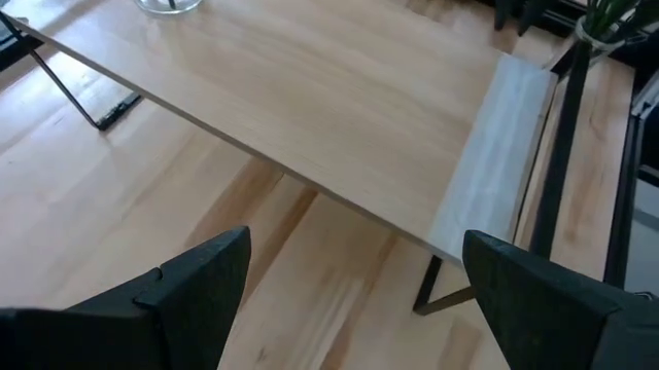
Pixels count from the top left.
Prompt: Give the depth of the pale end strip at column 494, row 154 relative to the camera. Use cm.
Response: 23 cm.

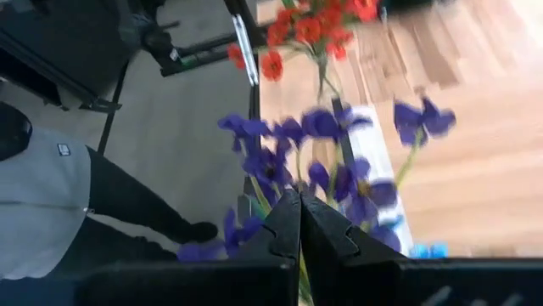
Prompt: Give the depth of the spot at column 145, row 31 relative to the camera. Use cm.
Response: 63 cm.

